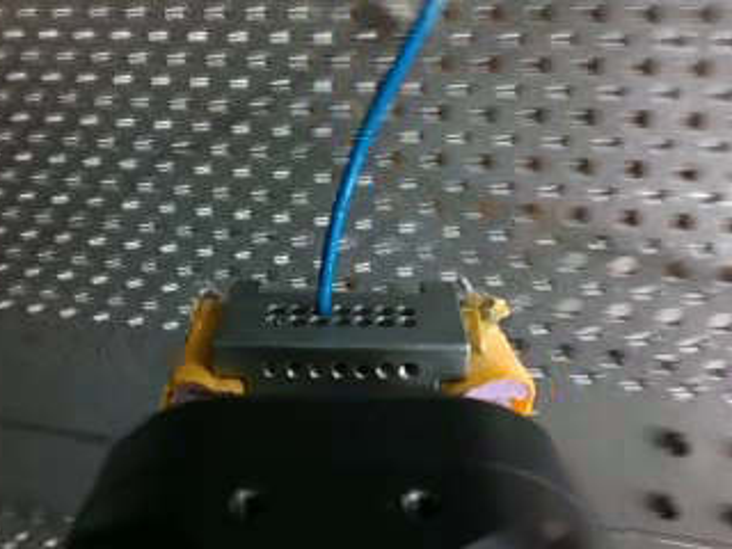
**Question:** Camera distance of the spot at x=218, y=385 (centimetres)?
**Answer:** The spot at x=218, y=385 sits 11.4 cm from the camera.

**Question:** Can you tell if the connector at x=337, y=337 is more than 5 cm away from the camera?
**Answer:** yes

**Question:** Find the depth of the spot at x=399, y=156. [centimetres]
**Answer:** The distance from the camera to the spot at x=399, y=156 is 32.7 cm.

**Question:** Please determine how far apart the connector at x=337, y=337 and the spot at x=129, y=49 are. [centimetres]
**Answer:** The vector from the connector at x=337, y=337 to the spot at x=129, y=49 has a length of 28.8 cm.

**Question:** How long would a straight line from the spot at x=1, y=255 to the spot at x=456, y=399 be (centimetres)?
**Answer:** Straight-line distance, the spot at x=1, y=255 to the spot at x=456, y=399: 37.3 cm.

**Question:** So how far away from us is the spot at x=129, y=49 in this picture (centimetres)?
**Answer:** The spot at x=129, y=49 sits 34.7 cm from the camera.

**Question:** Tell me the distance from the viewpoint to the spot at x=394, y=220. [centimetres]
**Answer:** The spot at x=394, y=220 is at a depth of 33.4 cm.

